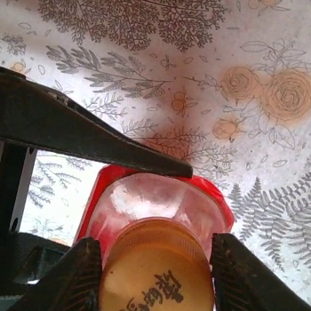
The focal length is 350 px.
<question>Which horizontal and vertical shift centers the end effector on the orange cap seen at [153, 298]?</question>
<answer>0.1 cm to the left / 0.2 cm down</answer>
